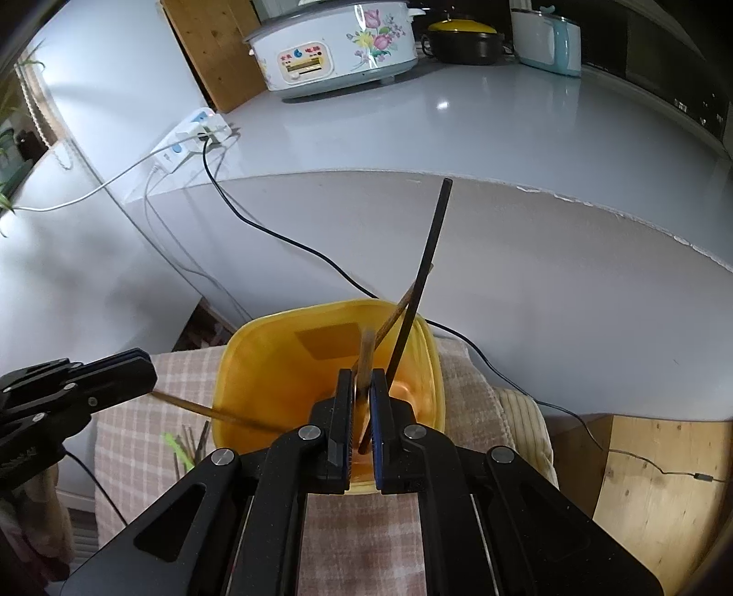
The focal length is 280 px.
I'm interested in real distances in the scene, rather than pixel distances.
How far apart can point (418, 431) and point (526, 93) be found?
1.302 ft

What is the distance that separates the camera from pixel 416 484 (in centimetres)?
6.5

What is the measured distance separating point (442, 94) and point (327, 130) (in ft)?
0.485

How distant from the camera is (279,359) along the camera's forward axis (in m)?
0.212

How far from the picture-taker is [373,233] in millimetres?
227

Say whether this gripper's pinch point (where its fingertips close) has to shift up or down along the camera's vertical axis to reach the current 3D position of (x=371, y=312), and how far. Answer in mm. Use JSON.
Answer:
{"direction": "up", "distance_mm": 32}

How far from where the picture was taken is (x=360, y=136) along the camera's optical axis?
211 mm

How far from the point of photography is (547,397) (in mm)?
364

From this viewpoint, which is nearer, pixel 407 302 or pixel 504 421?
pixel 407 302

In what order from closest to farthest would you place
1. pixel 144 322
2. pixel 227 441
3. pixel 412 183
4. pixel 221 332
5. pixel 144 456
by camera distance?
pixel 227 441 → pixel 412 183 → pixel 144 456 → pixel 144 322 → pixel 221 332

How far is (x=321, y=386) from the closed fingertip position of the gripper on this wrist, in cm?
14.5

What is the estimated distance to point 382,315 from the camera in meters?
0.177

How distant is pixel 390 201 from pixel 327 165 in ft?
0.180

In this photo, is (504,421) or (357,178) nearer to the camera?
(357,178)

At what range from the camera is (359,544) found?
0.190m

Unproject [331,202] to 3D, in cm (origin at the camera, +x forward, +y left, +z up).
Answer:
(21.5, 2.4, 8.2)

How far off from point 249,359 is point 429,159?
0.619 ft

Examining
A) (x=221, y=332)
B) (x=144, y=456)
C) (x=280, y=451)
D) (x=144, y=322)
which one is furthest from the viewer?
(x=221, y=332)

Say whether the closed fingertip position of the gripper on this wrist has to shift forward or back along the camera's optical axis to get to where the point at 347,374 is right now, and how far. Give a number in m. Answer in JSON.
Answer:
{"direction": "back", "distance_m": 0.020}

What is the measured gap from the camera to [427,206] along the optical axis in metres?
0.185

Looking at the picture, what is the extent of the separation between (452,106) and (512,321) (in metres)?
0.227

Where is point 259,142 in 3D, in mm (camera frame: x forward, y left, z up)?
(268, 117, 185)

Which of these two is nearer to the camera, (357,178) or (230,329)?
(357,178)

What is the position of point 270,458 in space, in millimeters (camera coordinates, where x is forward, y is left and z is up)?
(65, 25, -41)

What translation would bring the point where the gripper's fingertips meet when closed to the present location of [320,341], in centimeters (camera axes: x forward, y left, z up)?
(8.1, 3.2, 0.9)

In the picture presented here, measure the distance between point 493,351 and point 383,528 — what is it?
0.767ft

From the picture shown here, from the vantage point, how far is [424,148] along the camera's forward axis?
179mm
